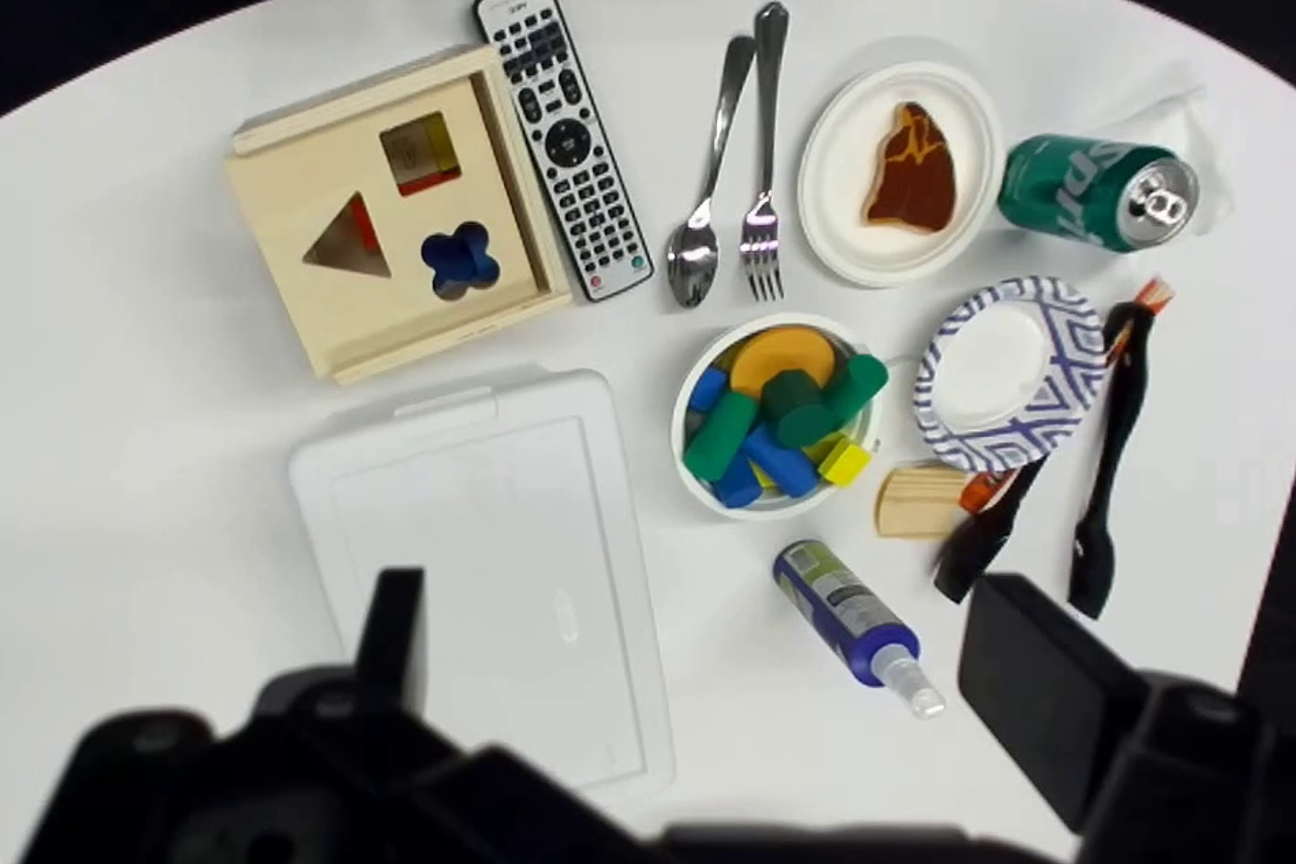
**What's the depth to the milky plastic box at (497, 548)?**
Roughly 638 millimeters.

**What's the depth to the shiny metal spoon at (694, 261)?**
Roughly 679 millimeters.

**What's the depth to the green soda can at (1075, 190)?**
Roughly 634 millimeters.

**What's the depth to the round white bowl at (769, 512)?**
Roughly 724 millimeters.

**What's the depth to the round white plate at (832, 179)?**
Roughly 689 millimeters.

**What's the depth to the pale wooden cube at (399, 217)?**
Roughly 556 millimeters.

